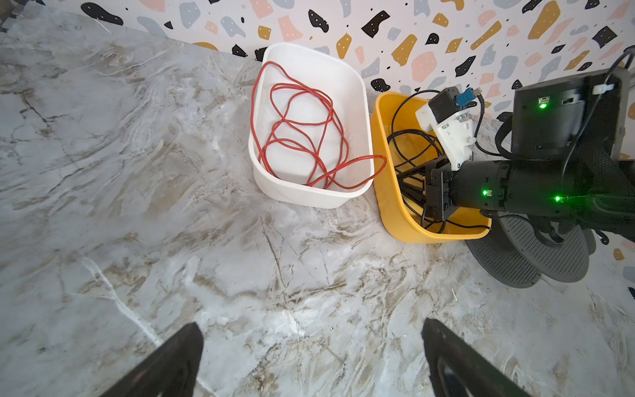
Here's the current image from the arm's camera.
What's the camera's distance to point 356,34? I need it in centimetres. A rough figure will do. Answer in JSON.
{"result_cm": 40}
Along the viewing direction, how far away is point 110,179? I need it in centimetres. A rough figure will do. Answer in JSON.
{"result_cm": 26}
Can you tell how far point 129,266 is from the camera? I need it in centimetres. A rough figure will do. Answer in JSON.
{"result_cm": 23}
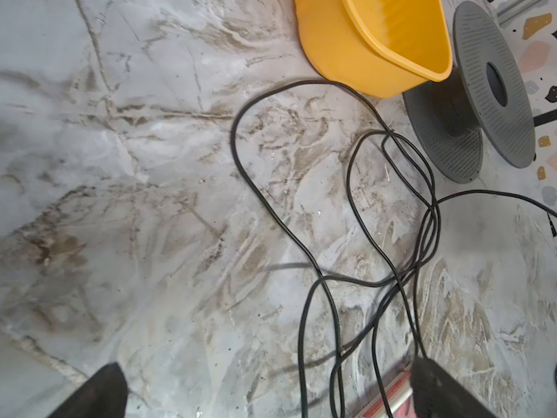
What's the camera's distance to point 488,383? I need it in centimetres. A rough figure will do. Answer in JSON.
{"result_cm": 37}
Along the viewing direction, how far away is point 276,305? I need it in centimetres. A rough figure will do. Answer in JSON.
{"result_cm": 22}
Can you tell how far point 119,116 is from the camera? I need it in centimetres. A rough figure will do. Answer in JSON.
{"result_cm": 18}
